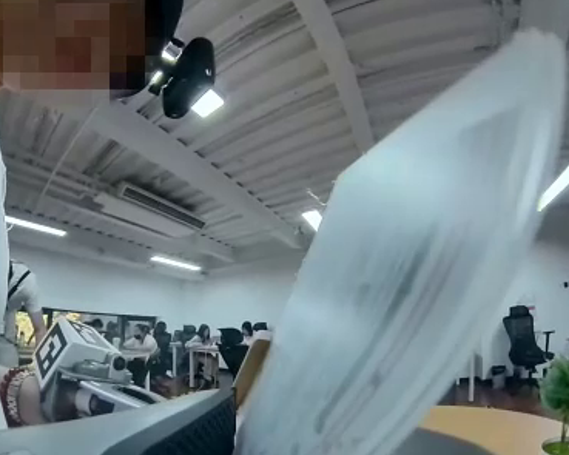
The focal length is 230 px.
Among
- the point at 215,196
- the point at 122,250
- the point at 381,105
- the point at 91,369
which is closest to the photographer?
the point at 91,369

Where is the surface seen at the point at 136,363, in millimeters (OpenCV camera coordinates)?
(-2249, 1990, 2690)

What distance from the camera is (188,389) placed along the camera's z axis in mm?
3247

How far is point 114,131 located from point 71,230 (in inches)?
133.78

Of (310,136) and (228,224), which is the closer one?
(310,136)

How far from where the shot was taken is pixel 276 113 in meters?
2.181

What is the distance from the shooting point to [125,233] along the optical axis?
13.723ft

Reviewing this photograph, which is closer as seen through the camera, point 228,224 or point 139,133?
point 139,133

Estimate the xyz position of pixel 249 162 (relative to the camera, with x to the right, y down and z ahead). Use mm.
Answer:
(-412, -787, 2813)

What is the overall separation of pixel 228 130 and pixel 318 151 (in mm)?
1021

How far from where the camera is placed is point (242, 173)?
299.9 centimetres

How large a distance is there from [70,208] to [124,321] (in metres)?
2.928

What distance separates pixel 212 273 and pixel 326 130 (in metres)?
3.697

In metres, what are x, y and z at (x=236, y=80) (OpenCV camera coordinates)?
(-0.358, -1.225, 1.823)

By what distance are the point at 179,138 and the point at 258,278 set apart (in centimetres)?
318.1

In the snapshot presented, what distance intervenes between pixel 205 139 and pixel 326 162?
1419 mm

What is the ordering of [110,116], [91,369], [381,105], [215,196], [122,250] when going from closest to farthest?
1. [91,369]
2. [110,116]
3. [381,105]
4. [215,196]
5. [122,250]

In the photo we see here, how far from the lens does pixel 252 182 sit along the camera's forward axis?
320.9 cm

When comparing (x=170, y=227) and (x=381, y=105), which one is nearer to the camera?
(x=381, y=105)

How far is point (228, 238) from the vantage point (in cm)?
490.3

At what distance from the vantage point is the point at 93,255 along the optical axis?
146.67 inches

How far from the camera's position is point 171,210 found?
3.179 metres

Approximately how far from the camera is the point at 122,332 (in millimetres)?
4307
